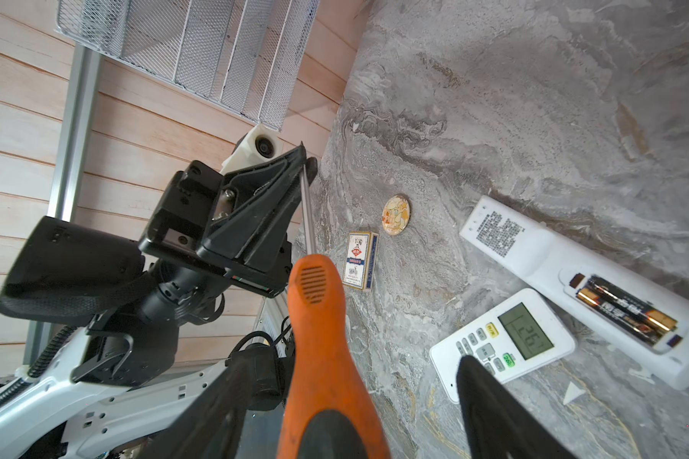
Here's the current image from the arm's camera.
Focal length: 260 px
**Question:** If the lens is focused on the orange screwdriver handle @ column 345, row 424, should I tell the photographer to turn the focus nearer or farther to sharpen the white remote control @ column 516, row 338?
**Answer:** farther

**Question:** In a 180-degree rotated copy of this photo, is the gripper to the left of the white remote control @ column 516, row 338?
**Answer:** no

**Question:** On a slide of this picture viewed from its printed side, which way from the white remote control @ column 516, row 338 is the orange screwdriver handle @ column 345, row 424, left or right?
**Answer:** left

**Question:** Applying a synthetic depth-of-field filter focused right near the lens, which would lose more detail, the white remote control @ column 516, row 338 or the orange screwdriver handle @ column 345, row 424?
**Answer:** the white remote control

